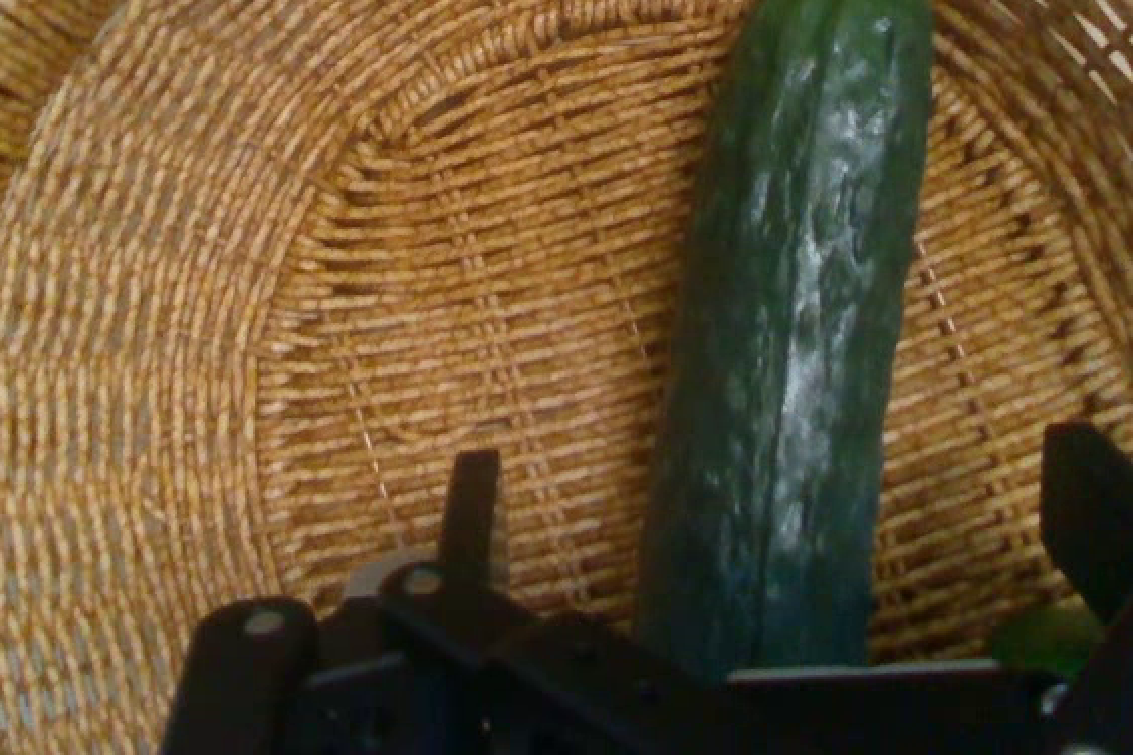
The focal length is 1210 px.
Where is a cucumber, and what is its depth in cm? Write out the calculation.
Pixel: (798, 241)
Edges: (683, 286), (901, 312)
Apparent size = sqrt((901 - 683)^2 + (312 - 286)^2) = 220 px
Physical size ≈ 3.9 cm
Depth = focal length * physical size / apparent size = 1210 * 3.9 / 220 = 21.4 cm
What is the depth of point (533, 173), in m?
0.25
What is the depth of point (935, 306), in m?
0.23
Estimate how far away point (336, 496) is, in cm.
25.5
